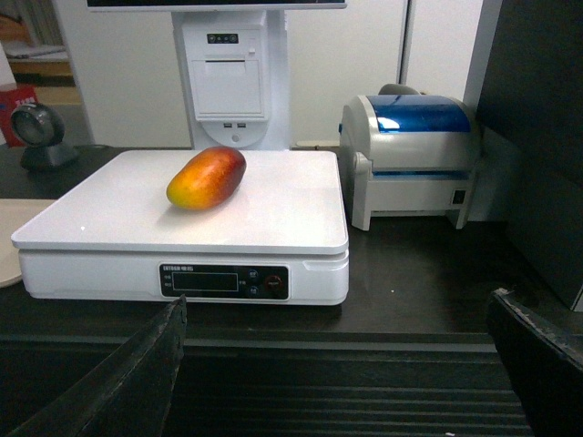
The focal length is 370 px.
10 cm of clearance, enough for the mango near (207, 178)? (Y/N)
Y
